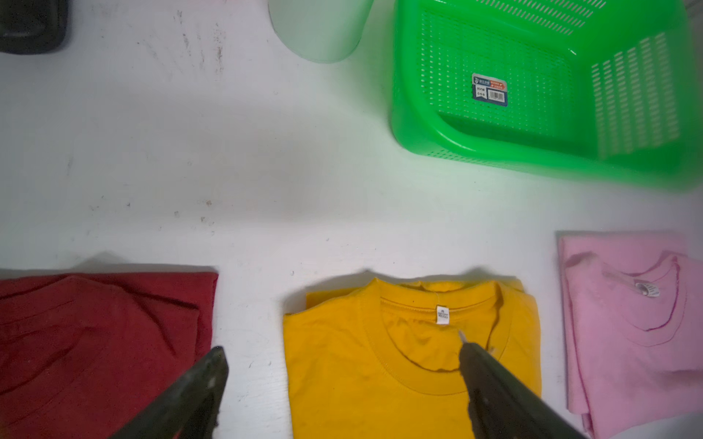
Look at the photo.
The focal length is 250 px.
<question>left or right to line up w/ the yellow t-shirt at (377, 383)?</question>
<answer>right</answer>
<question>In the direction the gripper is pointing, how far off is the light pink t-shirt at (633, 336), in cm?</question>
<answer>15.9 centimeters</answer>
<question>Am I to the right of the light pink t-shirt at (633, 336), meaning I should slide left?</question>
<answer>no</answer>
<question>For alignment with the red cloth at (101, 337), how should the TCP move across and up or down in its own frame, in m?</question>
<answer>left: 0.178 meters, down: 0.065 meters</answer>
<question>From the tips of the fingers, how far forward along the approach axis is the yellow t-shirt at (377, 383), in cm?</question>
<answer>7.8 centimeters</answer>
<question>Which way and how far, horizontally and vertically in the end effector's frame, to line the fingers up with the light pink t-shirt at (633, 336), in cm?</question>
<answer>right: 37.6 centimeters, down: 18.9 centimeters</answer>
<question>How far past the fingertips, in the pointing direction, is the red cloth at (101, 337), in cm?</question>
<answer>5.9 centimeters</answer>
